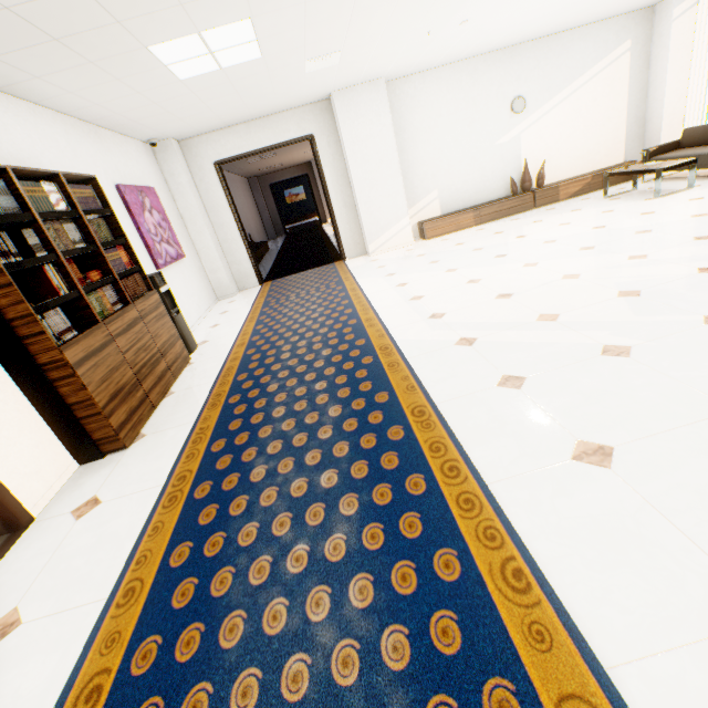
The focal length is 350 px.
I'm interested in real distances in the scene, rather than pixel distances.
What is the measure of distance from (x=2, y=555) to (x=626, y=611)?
323cm

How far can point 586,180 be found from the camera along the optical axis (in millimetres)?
7543

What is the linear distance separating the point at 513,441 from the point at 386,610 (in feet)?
3.53

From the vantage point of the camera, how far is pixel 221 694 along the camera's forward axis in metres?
1.24

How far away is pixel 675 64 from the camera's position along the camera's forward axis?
22.7 ft

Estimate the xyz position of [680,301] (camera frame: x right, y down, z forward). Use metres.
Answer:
(2.57, -0.41, 2.78)

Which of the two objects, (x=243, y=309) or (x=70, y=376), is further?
(x=243, y=309)

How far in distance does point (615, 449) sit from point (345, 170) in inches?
281

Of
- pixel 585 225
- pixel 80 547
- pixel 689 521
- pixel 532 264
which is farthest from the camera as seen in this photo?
pixel 585 225

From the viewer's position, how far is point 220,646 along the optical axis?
138 cm

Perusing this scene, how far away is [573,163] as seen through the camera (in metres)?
7.79

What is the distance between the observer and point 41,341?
98.3 inches

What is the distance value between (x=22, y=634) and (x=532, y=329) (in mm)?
3674

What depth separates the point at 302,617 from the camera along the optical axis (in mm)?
1395

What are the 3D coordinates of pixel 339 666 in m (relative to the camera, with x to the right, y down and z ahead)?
(-0.05, 1.08, 1.22)

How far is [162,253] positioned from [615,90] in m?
9.43

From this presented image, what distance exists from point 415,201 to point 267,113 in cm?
336

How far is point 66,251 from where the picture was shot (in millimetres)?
2943

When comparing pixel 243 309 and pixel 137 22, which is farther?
pixel 243 309

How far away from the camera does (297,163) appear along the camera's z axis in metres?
16.7

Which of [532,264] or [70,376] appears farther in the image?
[532,264]

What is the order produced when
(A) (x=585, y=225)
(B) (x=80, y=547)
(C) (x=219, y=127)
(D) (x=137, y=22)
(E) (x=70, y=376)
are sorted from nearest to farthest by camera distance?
1. (B) (x=80, y=547)
2. (E) (x=70, y=376)
3. (D) (x=137, y=22)
4. (A) (x=585, y=225)
5. (C) (x=219, y=127)

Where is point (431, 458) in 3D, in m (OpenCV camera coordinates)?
(0.43, 0.58, 1.97)
